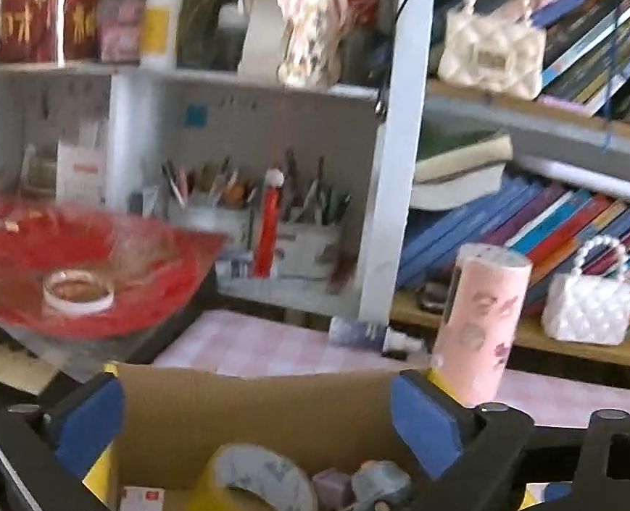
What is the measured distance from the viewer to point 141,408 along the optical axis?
34.8 centimetres

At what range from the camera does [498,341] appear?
546mm

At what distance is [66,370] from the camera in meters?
0.45

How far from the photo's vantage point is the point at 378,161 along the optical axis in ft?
2.10

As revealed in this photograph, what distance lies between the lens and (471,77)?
58.7cm

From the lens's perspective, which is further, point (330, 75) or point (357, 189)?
point (357, 189)

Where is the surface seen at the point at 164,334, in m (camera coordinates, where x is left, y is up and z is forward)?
(0.163, -0.087, 0.573)

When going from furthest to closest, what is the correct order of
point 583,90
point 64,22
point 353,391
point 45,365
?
point 64,22
point 583,90
point 45,365
point 353,391

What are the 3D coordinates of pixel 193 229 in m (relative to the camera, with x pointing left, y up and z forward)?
(0.169, 0.036, 0.741)

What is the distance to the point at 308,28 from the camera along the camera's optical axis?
582mm

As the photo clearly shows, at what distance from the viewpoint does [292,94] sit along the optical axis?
917 millimetres

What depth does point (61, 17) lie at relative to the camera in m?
0.69

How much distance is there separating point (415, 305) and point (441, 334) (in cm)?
13.7

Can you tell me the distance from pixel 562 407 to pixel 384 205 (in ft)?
1.07

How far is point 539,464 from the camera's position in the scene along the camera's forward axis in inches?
3.50

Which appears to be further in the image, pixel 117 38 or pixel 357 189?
pixel 357 189

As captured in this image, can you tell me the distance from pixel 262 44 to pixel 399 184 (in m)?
0.23

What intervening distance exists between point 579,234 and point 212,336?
1.655ft

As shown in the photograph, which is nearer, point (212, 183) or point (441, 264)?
point (441, 264)

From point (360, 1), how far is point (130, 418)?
23.30 inches

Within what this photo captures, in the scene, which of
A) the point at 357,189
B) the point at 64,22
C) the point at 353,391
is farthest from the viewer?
the point at 357,189

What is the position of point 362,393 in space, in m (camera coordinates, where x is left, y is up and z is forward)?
(-0.035, -0.097, 0.375)

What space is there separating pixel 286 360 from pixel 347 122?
45.2 cm
